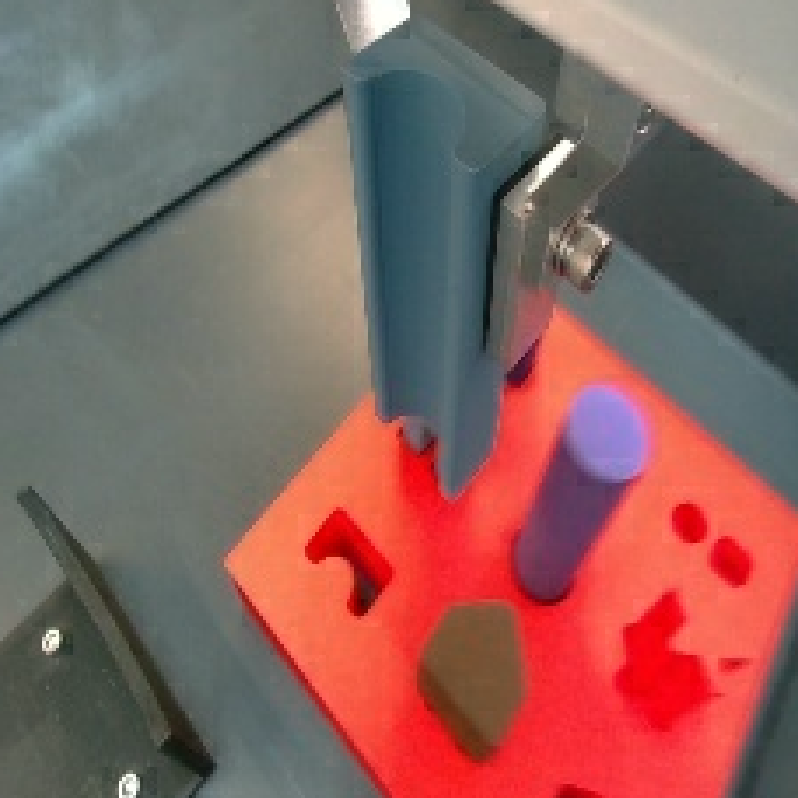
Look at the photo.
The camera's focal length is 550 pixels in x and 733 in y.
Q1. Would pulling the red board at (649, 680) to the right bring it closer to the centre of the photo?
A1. no

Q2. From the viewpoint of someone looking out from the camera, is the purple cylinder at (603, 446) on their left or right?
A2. right

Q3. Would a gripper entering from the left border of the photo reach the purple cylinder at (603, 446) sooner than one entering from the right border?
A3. no

